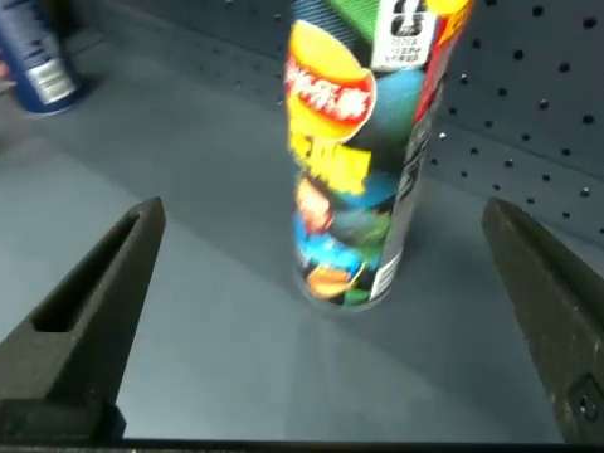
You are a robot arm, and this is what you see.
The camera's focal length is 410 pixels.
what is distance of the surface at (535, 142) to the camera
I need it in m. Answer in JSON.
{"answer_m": 0.281}

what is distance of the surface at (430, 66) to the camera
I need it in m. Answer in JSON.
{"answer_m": 0.131}

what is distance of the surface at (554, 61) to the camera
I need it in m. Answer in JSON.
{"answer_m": 0.247}

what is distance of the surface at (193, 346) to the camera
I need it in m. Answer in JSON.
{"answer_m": 0.245}

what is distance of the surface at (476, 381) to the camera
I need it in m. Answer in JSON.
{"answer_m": 0.239}

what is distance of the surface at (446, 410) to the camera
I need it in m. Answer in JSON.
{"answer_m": 0.228}

